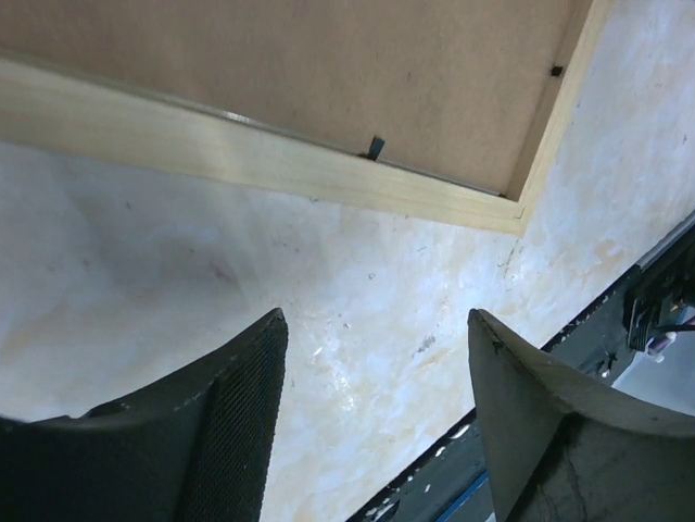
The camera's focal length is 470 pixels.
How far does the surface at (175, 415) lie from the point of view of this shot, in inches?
2.8 inches

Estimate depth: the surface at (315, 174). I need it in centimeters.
15.0 centimeters

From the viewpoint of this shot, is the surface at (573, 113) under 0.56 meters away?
Yep

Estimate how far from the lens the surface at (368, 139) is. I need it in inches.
6.2 inches

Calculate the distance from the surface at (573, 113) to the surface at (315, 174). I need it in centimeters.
15.7 centimeters

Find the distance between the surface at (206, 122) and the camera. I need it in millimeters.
126 millimeters

